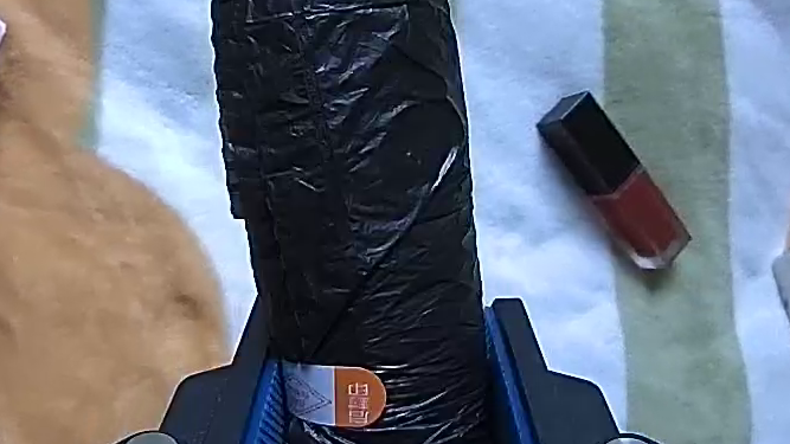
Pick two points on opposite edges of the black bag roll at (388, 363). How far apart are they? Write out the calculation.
True size ≈ 2.9 cm
Edges: (287, 376), (484, 351)
Apparent size = √((484 - 287)² + (376 - 351)²) = 199 px
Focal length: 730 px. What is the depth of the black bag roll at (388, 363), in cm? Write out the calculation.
Distance = focal length · true size / apparent size = 730 · 2.9 / 199 = 10.6 cm
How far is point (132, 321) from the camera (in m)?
0.222
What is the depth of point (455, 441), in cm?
9.7
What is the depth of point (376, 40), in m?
0.099
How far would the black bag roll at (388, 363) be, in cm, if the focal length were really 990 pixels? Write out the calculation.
Distance = focal length · true size / apparent size = 990 · 2.9 / 199 = 14.4 cm
